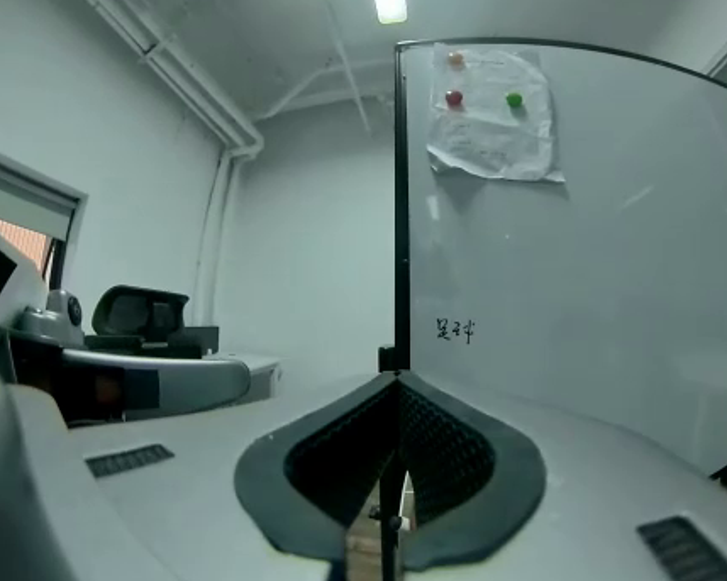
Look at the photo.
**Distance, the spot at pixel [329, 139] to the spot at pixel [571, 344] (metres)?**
Roughly 2.673 metres in a straight line.

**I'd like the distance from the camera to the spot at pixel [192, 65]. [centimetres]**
Somewhere near 129.3 centimetres.

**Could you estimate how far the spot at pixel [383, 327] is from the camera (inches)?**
Looks like 82.5 inches.

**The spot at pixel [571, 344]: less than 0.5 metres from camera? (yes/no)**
Yes

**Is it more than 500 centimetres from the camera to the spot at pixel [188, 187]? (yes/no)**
No

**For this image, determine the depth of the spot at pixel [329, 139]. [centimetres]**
Close to 232.7 centimetres.

